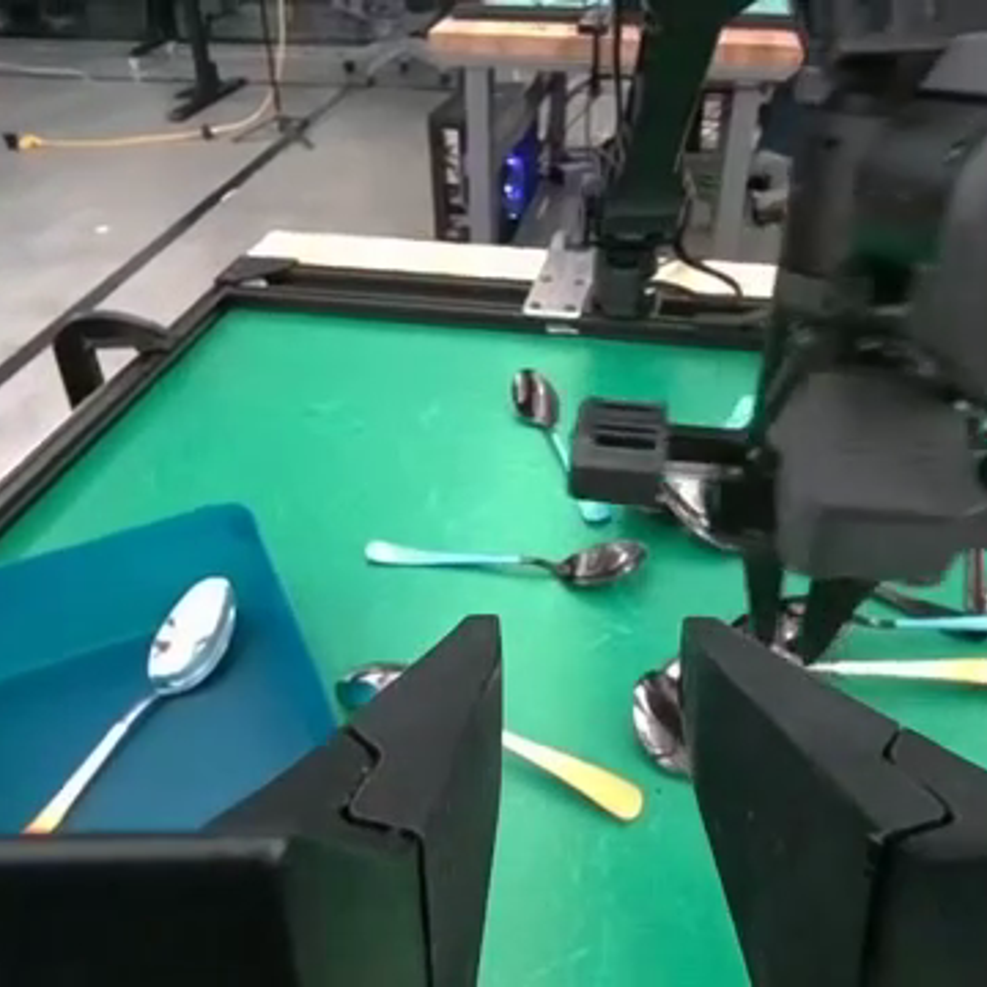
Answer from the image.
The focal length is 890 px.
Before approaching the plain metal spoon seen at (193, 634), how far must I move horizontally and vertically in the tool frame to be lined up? Go 17.4 cm to the left and 16.4 cm down.
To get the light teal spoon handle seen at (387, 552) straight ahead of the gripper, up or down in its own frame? It's down.
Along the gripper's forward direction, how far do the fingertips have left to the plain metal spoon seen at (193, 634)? I'd say 30.8 cm.
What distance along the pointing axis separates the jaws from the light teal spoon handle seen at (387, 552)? About 41.0 cm along the axis.
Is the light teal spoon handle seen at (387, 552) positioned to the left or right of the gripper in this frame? Looks like left.
